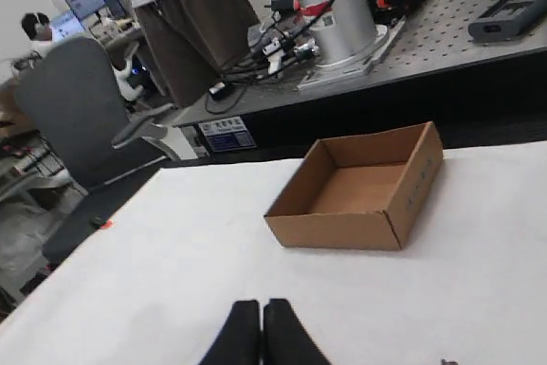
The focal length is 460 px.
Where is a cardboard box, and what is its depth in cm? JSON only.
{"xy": [357, 191], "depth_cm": 55.5}
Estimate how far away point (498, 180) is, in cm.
46.4
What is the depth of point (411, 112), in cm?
64.7
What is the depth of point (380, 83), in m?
0.645
